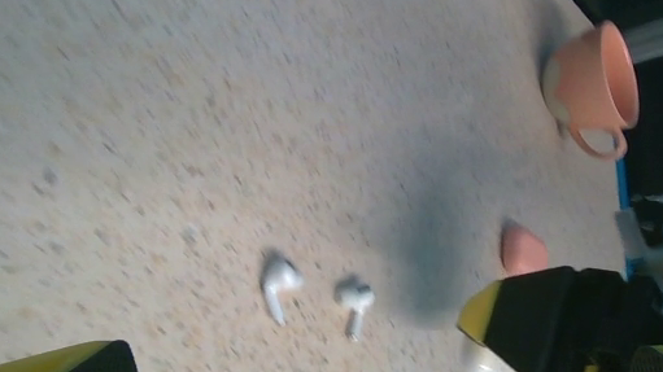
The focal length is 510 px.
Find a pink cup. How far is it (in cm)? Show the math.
Pixel: (588, 81)
Edge pixels: (568, 41), (626, 148)
Span in pixels = sqrt((626 - 568)**2 + (148 - 41)**2) = 122 px
Real span ~ 13.4 cm
Distance from the camera = focal length * real span / span in pixels = 510 * 13.4 / 122 = 56.0 cm
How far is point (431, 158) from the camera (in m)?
0.40
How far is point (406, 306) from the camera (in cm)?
34.8
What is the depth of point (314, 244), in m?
0.30
